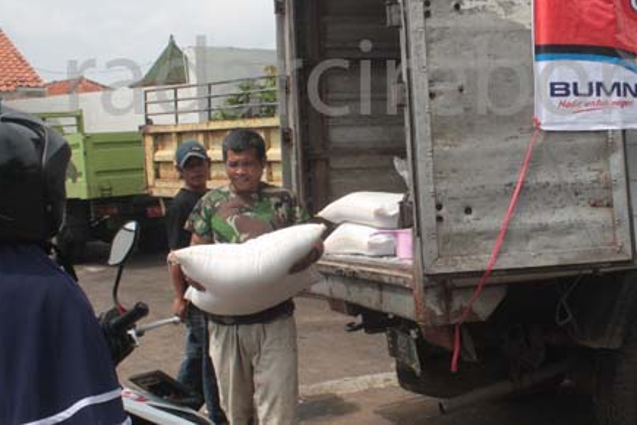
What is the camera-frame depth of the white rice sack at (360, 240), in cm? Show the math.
Edges: (325, 239), (396, 243)
True span across the view ≈ 37.1 cm
Apparent span = √((396 − 325)² + (243 − 239)²) = 71 px
Focal length ≈ 830 px
Distance = focal length × true span / apparent span = 830 × 37.1 / 71 = 433.7 cm
